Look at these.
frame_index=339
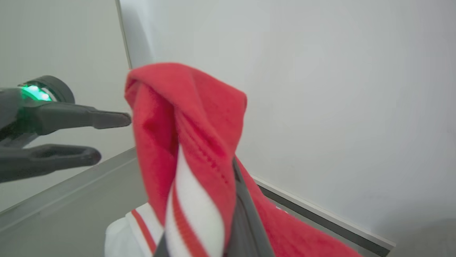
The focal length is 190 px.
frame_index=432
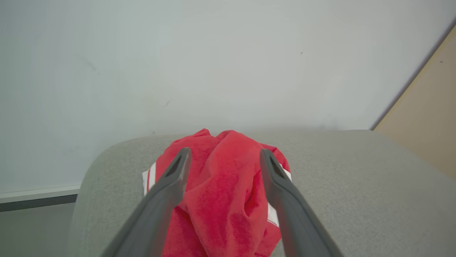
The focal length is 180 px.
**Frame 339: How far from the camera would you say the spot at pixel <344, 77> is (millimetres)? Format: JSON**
{"answer_mm": 414}

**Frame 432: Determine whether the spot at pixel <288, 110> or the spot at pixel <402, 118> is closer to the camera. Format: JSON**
{"answer": "spot at pixel <288, 110>"}

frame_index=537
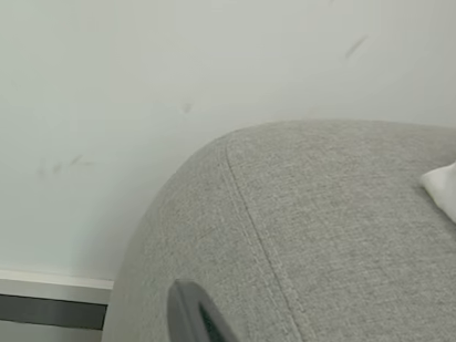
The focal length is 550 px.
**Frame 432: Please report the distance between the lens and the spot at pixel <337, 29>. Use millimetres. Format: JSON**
{"answer_mm": 463}

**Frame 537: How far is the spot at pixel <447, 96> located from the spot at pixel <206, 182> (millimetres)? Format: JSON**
{"answer_mm": 307}

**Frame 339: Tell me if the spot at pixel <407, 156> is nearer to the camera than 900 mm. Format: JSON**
{"answer": true}

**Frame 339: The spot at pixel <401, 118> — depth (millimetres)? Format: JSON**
{"answer_mm": 376}

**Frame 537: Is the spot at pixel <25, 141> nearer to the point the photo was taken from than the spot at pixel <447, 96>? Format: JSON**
{"answer": true}

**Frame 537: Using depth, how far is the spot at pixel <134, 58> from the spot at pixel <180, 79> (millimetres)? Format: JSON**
{"answer_mm": 44}

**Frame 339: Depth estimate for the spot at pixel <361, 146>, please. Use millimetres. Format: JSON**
{"answer_mm": 435}

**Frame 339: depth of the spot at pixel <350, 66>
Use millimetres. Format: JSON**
{"answer_mm": 400}

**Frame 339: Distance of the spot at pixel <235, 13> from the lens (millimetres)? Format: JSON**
{"answer_mm": 497}

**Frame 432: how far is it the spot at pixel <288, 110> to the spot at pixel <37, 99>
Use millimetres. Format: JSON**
{"answer_mm": 650}

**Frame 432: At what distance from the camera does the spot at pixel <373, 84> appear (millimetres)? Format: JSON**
{"answer_mm": 659}

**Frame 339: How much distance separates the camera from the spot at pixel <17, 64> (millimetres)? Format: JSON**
{"answer_mm": 425}

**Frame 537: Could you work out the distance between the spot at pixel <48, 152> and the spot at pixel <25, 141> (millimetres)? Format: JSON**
{"answer_mm": 23}

